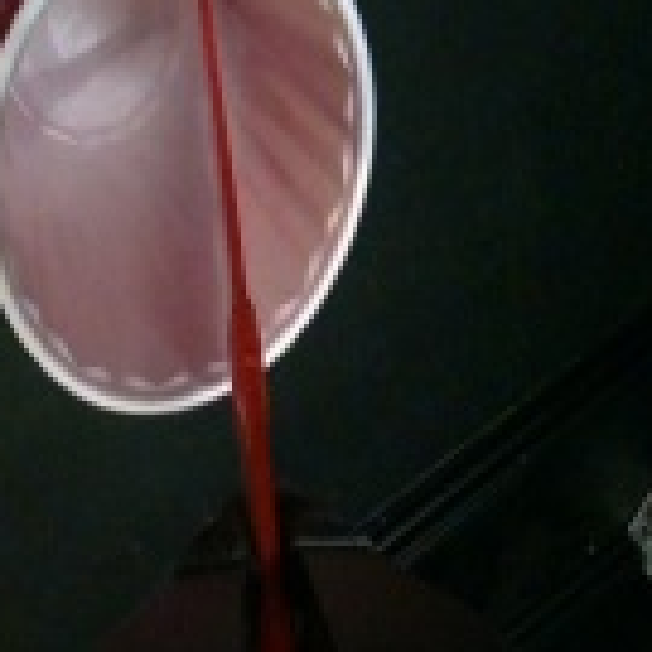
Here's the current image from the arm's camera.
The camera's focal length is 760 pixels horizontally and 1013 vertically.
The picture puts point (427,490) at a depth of eighteen inches.
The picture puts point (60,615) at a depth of fourteen inches.
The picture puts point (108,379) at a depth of eight inches.
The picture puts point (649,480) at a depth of twenty-three inches.
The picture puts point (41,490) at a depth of thirteen inches.
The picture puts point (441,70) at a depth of fourteen inches.
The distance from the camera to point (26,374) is twelve inches.
